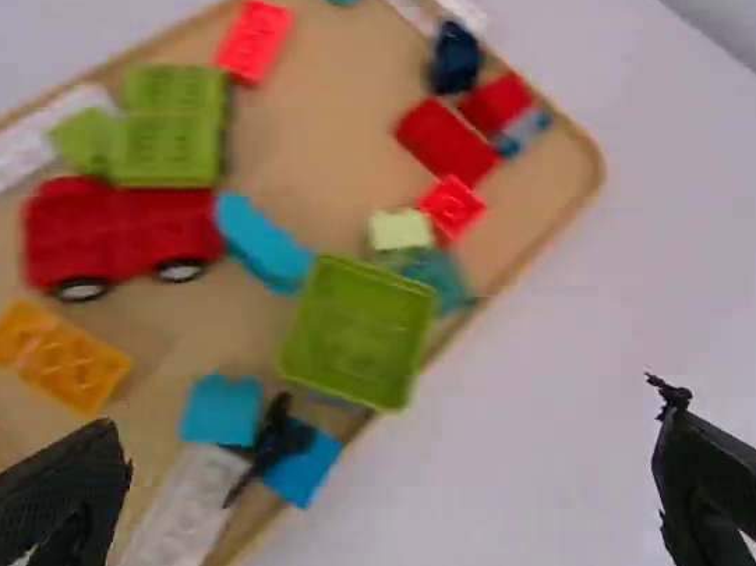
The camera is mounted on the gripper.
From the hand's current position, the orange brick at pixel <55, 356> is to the left.
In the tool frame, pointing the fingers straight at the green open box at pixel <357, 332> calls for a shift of 1.5 centimetres to the left and 8.8 centimetres down.
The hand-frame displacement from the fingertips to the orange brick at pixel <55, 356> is 15.6 centimetres to the left, 8.4 centimetres down and 13.4 centimetres forward.
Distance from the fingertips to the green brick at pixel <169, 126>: 25.1 centimetres.
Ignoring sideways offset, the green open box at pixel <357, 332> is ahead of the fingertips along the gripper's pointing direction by 15.9 centimetres.
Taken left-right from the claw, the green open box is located 1.5 centimetres to the left.
